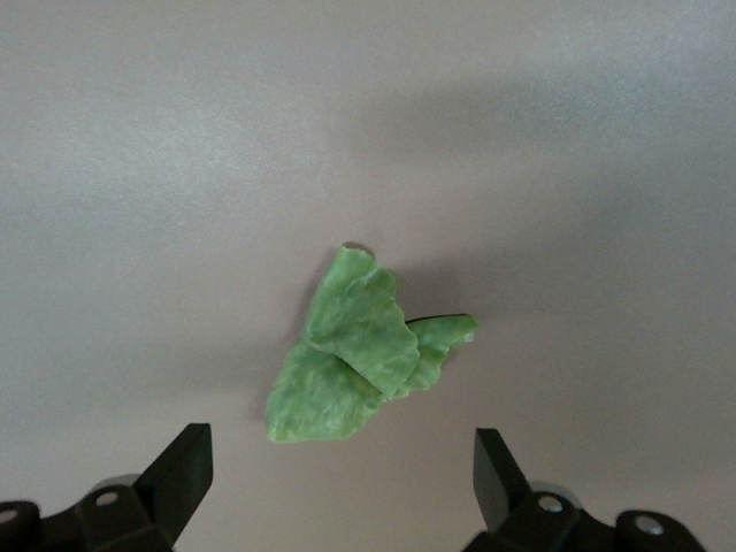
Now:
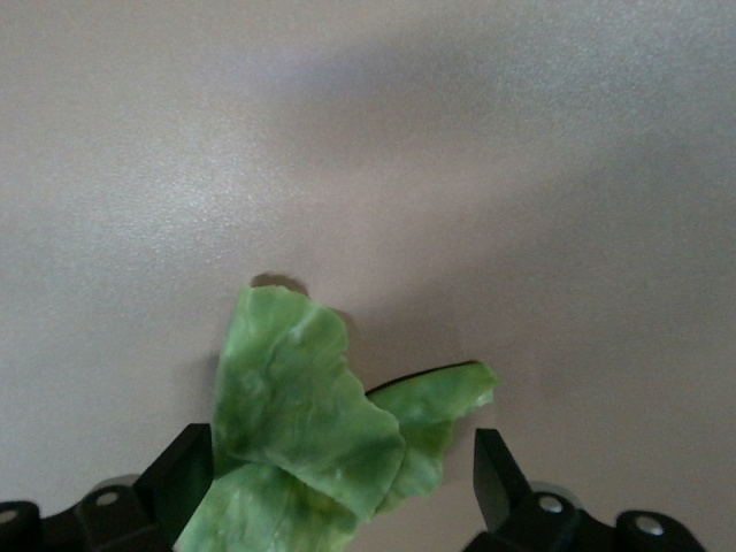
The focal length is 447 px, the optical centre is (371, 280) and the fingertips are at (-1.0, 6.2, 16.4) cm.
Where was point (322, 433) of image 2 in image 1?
[374, 339]
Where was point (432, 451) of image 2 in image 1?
[435, 361]
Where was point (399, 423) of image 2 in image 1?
[418, 342]
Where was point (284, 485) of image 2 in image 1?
[341, 372]
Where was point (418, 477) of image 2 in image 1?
[424, 375]
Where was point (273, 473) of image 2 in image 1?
[335, 363]
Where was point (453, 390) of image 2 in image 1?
[451, 328]
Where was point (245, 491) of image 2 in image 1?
[317, 372]
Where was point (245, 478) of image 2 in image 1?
[318, 364]
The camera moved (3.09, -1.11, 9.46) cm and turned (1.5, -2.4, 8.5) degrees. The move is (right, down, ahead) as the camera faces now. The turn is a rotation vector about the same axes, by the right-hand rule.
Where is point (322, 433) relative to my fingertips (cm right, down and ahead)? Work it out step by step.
Match in image 1: (374, 339)
Lens distortion: small
Corrected for the turn = (374, 339) rotated by (-1.5, 2.4, -8.5) degrees = (402, 349)
Parallax in y = 349 - 433 = -84 px
Pixels from centre = 349 - 280 = 69 px
Depth = (focal length * move down - pixels from centre * move ahead) / parallax = (447 * (-1.11) - 69 * 9.46) / (-84) = (-496.17 - 652.74) / (-84) = -1148.91 / (-84) = 13.7 cm
Right of the camera = (x - centre x) * depth / focal length = (322 - 371) * 13.7 / 447 = -1.5 cm
Down from the camera = (y - centre y) * depth / focal length = (433 - 280) * 13.7 / 447 = 4.7 cm
Offset = (right, down, depth) - fingertips = (-1.5, 4.7, 13.7) - (-1.0, 6.2, 16.4) = (-0.5, -1.5, -2.7) cm
Between the fingers? maybe
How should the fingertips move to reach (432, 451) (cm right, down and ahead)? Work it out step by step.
Match in image 1: (435, 361)
Lens distortion: small
Corrected for the turn = (435, 361) rotated by (-1.5, 2.4, -8.5) degrees = (467, 362)
Parallax in y = 362 - 451 = -89 px
Pixels from centre = 362 - 280 = 82 px
Depth = (focal length * move down - pixels from centre * move ahead) / parallax = (447 * (-1.11) - 82 * 9.46) / (-89) = (-496.17 - 775.72) / (-89) = -1271.89 / (-89) = 14.3 cm
Right of the camera = (x - centre x) * depth / focal length = (432 - 371) * 14.3 / 447 = 2.0 cm
Down from the camera = (y - centre y) * depth / focal length = (451 - 280) * 14.3 / 447 = 5.5 cm
Offset = (right, down, depth) - fingertips = (2.0, 5.5, 14.3) - (-1.0, 6.2, 16.4) = (3.0, -0.7, -2.1) cm
Between the fingers? maybe
